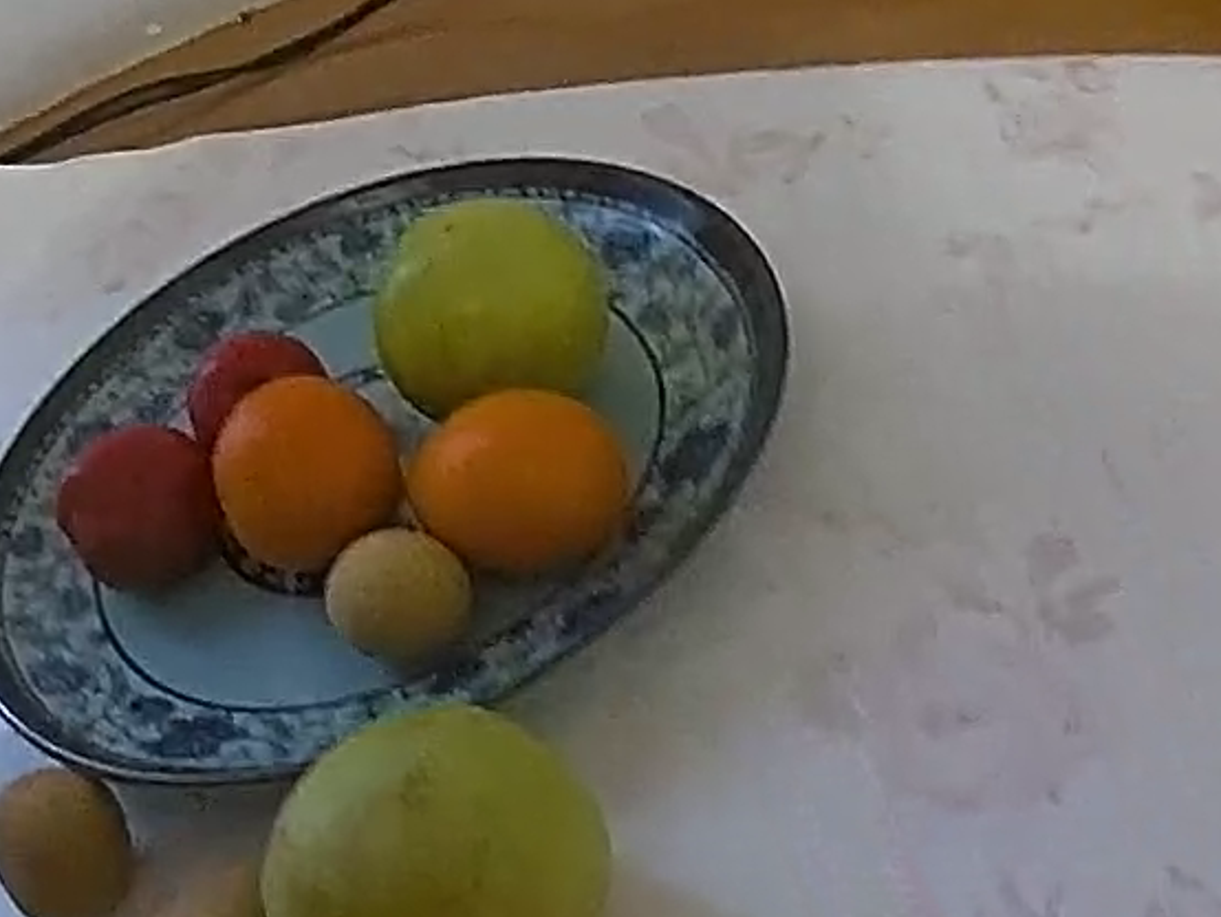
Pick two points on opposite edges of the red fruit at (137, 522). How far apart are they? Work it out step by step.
Actual size ≈ 3.2 cm
Endpoints: (137, 426), (137, 589)
Size in the image = 589 − 426 = 163 px
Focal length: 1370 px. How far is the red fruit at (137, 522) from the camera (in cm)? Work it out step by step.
Depth = focal length × actual size ÷ size in the image = 1370 × 3.2 ÷ 163 = 26.9 cm
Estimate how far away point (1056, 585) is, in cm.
21.5
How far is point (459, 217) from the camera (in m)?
0.247
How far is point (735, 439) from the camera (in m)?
0.233
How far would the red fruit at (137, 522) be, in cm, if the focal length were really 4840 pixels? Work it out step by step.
Depth = focal length × actual size ÷ size in the image = 4840 × 3.2 ÷ 163 = 95.0 cm
